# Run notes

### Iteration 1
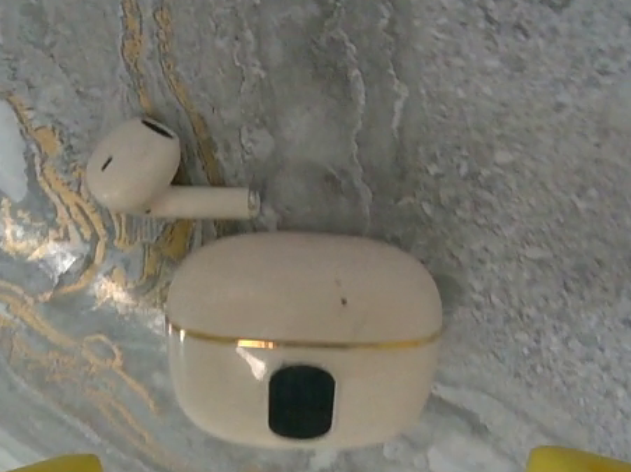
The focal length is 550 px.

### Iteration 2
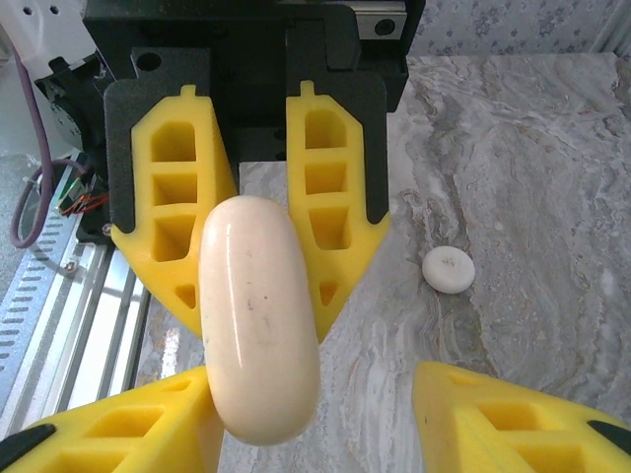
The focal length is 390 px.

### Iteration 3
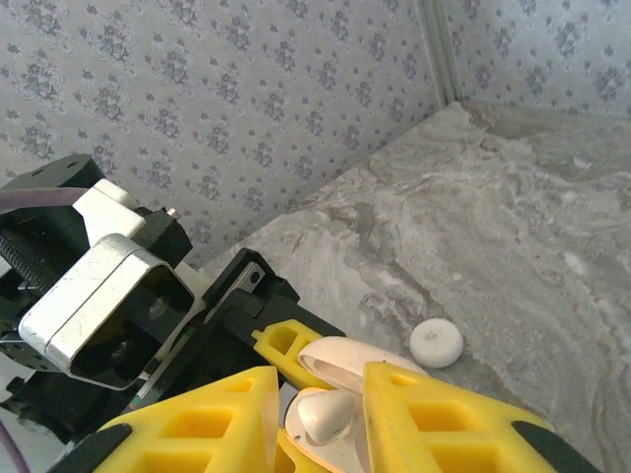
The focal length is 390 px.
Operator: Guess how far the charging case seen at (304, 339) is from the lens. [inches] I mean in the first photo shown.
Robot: Somewhere near 3.8 inches.
